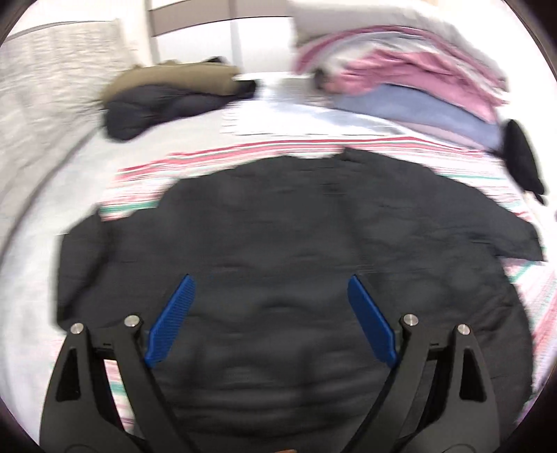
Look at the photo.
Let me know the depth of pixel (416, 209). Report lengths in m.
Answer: 0.273
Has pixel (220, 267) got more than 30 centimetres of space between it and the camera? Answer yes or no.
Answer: no
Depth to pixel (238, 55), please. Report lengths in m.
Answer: 1.366
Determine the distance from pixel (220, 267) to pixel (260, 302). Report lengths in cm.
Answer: 6.1
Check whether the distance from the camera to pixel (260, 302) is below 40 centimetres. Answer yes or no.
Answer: yes
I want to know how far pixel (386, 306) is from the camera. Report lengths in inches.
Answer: 3.0
